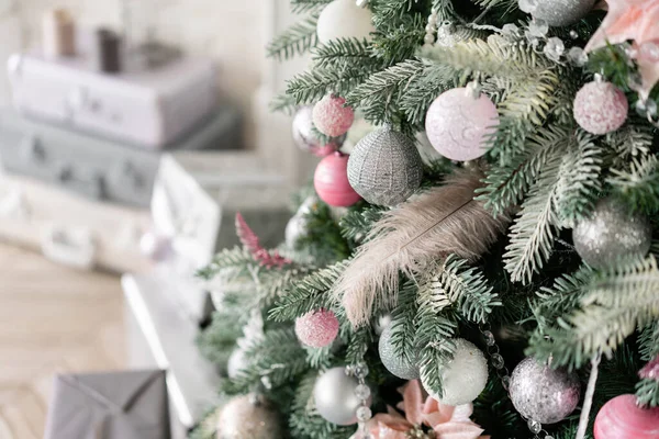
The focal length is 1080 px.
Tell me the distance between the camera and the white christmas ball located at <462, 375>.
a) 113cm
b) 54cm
a
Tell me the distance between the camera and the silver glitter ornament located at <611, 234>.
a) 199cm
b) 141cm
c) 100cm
c
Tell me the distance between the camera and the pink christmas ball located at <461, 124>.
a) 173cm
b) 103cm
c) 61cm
b
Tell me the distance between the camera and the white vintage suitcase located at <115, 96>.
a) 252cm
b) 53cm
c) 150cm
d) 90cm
a
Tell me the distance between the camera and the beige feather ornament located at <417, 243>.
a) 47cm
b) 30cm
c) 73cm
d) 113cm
d
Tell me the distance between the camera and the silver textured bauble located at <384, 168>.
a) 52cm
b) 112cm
b
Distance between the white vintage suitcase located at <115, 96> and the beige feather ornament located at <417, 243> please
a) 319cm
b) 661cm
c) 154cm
c
